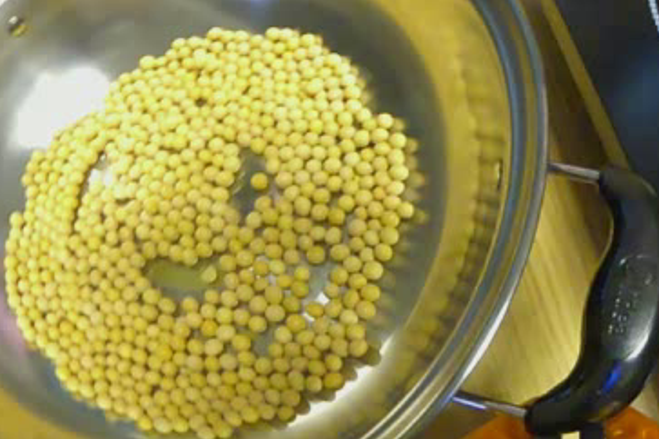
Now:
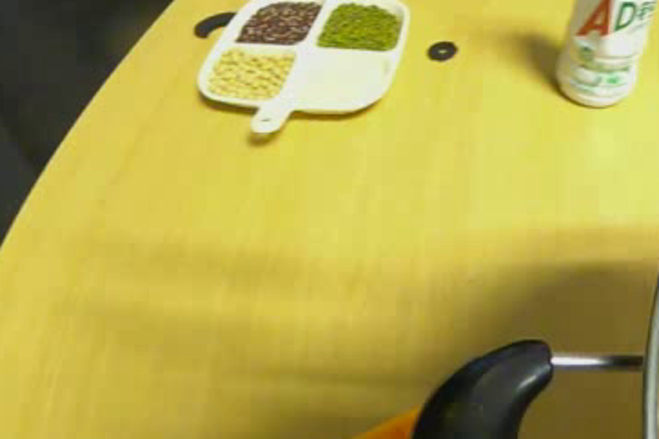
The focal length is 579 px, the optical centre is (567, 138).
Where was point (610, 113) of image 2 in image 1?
out of view
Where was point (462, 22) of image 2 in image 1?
out of view
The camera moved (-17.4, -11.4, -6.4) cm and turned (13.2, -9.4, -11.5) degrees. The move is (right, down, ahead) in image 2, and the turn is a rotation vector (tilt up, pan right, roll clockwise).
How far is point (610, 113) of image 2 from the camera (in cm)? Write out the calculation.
Same point in image 1: out of view, so can't triangulate
Estimated depth ≈ 45.8 cm
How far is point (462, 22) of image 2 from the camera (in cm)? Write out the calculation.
Same point in image 1: out of view, so can't triangulate
Estimated depth ≈ 51.9 cm
